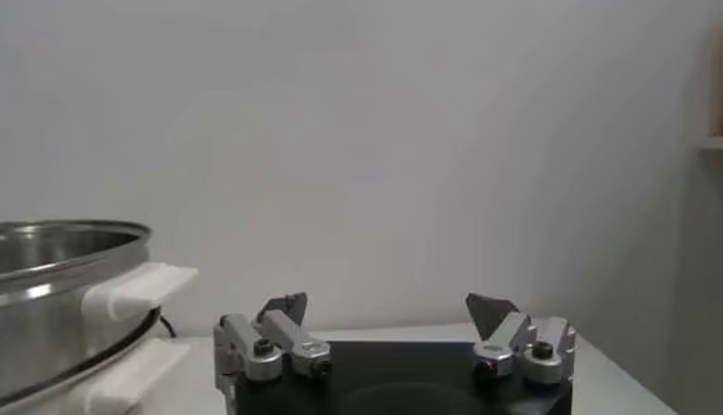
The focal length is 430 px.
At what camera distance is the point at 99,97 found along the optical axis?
2.125 ft

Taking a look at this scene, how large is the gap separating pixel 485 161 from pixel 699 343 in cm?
51.0

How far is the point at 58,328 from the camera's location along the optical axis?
0.250 m

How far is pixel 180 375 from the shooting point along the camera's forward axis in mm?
529

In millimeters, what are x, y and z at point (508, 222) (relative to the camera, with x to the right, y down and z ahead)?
(239, 25, 686)

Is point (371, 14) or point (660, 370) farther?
point (660, 370)

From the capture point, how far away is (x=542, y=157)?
26.77 inches

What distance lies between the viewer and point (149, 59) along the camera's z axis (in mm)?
646

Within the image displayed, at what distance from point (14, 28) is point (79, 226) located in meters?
0.411

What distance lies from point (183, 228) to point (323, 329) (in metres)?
0.275

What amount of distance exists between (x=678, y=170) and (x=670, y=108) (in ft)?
0.340

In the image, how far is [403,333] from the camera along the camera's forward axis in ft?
2.130

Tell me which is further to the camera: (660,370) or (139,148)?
(660,370)

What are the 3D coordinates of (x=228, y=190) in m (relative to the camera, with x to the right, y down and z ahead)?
(-0.207, -0.026, 0.669)

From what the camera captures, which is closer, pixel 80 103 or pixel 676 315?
pixel 80 103

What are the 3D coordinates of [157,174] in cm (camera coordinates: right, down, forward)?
(-31.7, -5.2, 66.5)

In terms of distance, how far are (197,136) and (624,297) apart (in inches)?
29.72

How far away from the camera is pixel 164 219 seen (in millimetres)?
669

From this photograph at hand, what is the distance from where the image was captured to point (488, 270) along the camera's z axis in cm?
69.3

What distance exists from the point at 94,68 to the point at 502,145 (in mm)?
637

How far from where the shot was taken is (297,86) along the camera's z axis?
25.65 inches
